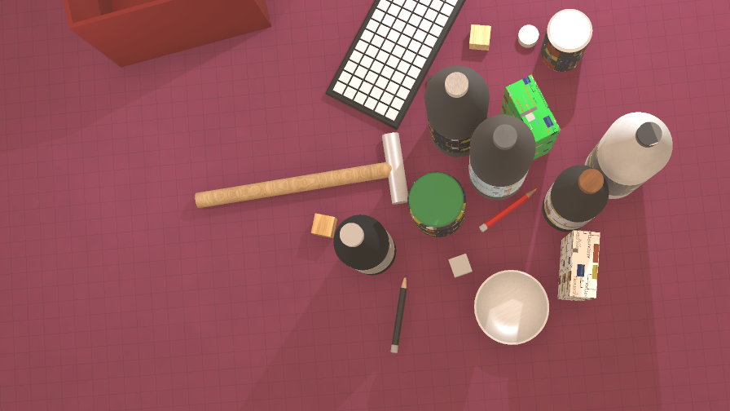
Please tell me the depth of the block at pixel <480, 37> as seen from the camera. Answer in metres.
1.56 meters, roughly.
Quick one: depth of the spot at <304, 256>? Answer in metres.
I'd estimate 1.58 meters.
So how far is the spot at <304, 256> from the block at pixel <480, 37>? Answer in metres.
It's about 0.44 meters.
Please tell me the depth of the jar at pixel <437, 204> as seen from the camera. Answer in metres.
Around 1.42 meters.
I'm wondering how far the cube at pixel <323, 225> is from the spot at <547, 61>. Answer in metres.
0.43 meters
